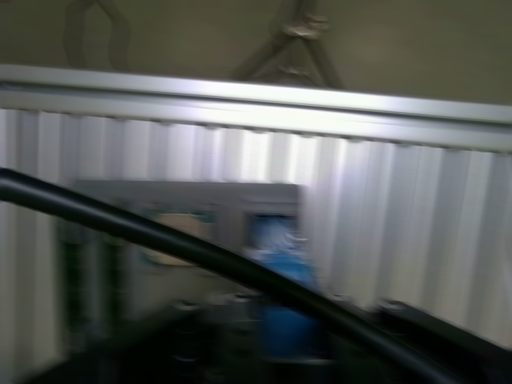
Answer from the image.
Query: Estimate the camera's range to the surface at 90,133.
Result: 27 cm
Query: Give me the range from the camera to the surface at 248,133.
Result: 26 cm
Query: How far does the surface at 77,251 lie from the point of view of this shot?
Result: 26 cm
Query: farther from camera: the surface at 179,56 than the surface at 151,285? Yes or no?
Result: yes
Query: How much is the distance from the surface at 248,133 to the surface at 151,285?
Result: 15 cm
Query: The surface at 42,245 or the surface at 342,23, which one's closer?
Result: the surface at 42,245
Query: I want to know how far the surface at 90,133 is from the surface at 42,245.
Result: 11 cm
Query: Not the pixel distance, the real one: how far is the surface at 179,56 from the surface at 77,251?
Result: 99 cm
